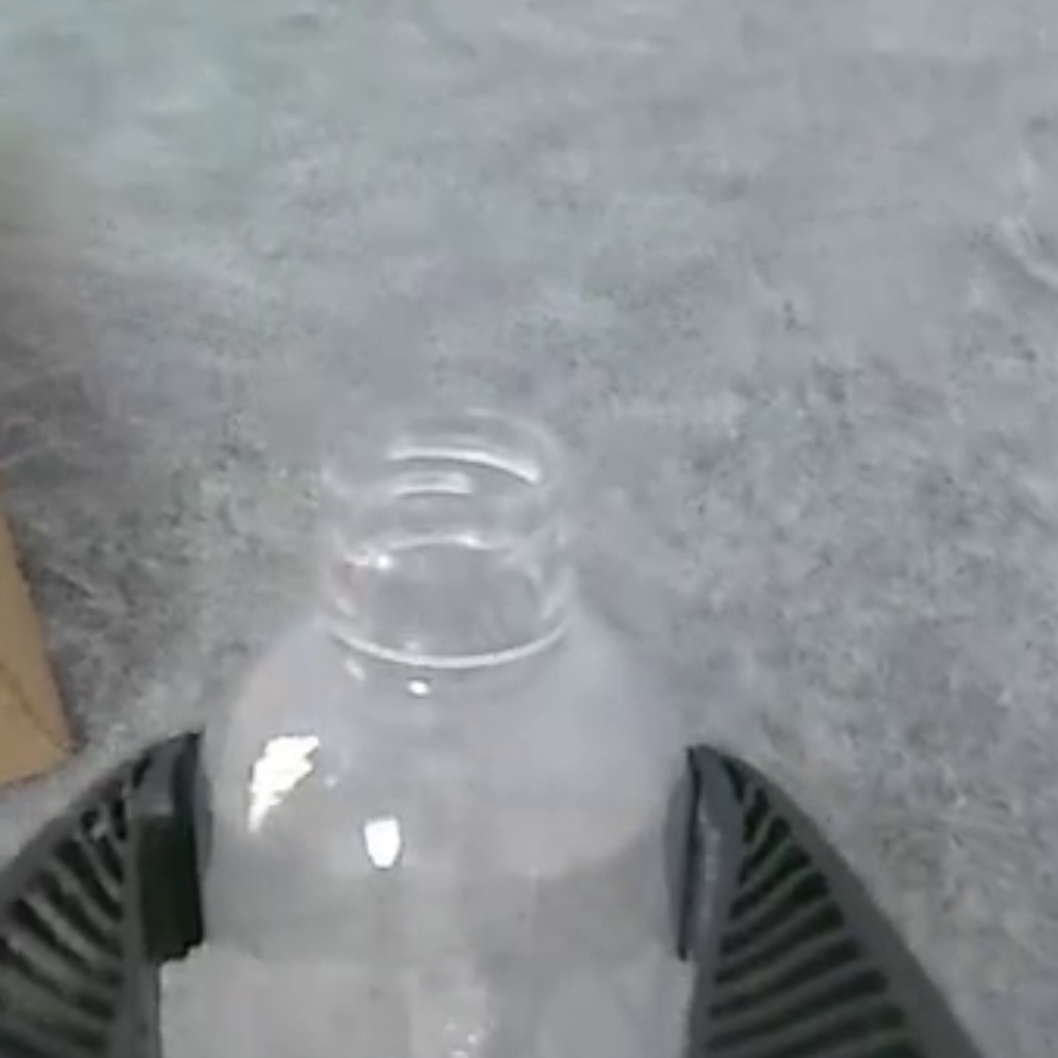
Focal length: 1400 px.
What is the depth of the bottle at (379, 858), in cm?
12.8
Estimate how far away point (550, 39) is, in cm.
36.9
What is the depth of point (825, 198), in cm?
33.1
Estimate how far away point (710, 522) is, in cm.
28.6
